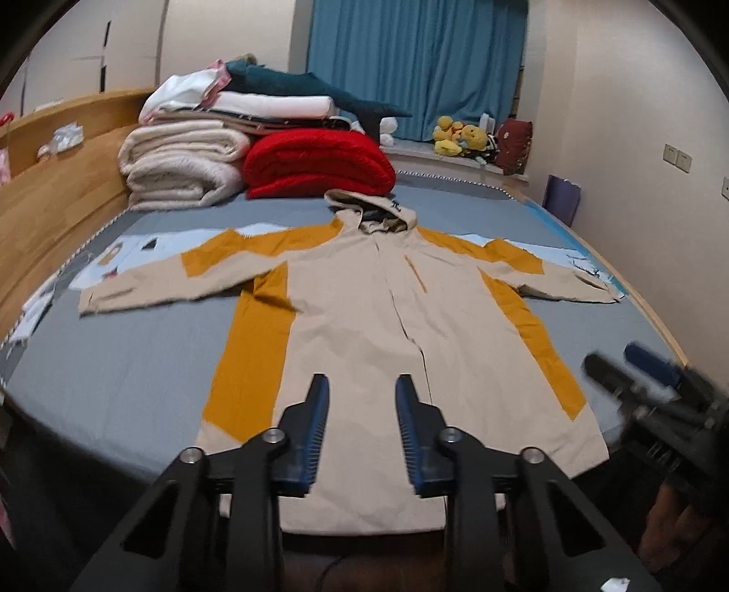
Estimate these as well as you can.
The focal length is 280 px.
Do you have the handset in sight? nope
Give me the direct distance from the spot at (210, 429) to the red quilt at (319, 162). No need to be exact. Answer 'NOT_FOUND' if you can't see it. about 0.90 metres
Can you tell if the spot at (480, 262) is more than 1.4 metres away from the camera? nope
